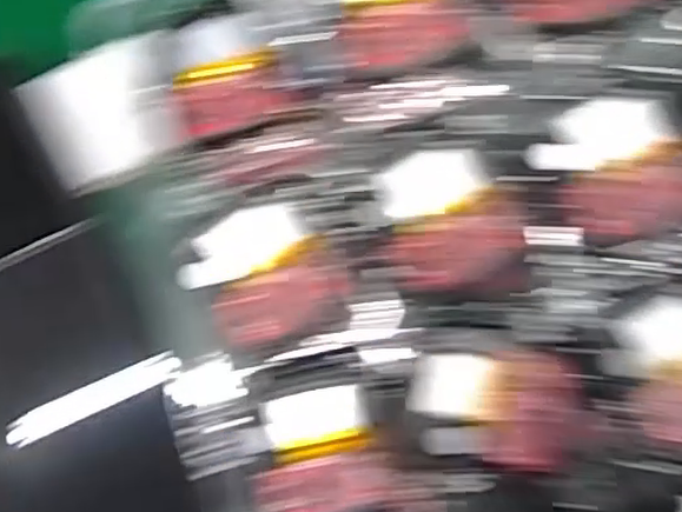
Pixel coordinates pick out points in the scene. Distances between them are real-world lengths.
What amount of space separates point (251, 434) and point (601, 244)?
0.358 feet

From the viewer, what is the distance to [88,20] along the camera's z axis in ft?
0.735

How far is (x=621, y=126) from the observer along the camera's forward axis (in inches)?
8.00

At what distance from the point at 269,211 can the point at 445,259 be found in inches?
1.98

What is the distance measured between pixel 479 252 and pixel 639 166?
1.85 inches

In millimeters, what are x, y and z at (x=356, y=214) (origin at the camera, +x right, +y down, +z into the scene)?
(4, -11, 210)

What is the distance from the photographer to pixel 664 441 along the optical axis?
201 millimetres

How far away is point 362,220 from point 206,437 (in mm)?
75

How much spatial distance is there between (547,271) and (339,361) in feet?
0.204

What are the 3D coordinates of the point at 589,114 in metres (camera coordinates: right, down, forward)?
(0.067, -0.038, 0.206)

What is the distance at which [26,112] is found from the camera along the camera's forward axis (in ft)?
0.788

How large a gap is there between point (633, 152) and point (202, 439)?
140 millimetres

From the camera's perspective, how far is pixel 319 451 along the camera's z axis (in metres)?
0.212

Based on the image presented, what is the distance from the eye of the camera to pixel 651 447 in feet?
0.661

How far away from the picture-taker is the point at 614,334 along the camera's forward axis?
0.668ft

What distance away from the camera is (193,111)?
8.40 inches

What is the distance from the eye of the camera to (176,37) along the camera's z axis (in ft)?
0.717

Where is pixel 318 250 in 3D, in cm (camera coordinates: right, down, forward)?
(-0.6, -0.2, 21.1)
